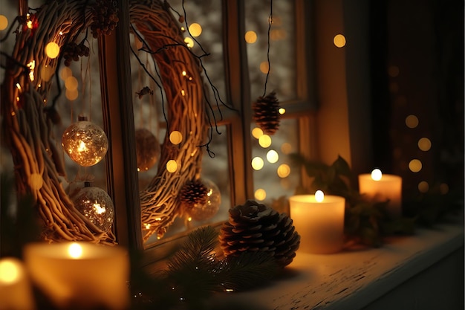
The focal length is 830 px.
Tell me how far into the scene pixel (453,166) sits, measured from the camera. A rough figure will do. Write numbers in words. One hundred sixty centimetres.
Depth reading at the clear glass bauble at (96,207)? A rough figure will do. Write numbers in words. One hundred eleven centimetres.
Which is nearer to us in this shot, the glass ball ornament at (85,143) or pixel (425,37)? The glass ball ornament at (85,143).
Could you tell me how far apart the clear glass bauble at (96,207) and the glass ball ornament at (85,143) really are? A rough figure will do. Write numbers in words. Nine centimetres.
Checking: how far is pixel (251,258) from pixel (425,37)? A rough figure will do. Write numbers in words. Sixty-five centimetres.
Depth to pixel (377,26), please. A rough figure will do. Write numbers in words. One hundred fifty-six centimetres.
